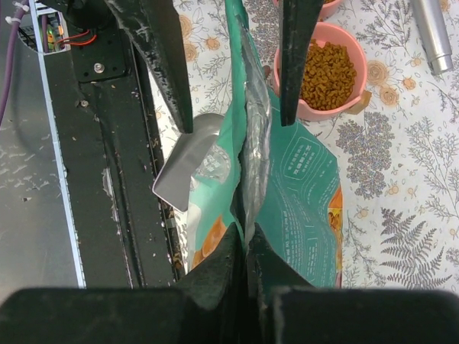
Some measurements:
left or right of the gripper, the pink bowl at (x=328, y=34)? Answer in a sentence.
Measured against the claw, the pink bowl at (x=328, y=34) lies right.
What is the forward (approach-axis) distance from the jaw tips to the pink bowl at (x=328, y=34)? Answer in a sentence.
The approach-axis offset between the TCP and the pink bowl at (x=328, y=34) is 37.3 centimetres.
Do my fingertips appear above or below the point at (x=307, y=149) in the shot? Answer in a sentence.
In the shot, the fingertips are below the point at (x=307, y=149).
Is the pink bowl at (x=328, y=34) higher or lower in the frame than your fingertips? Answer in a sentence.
In the frame, the pink bowl at (x=328, y=34) appears higher than the fingertips.
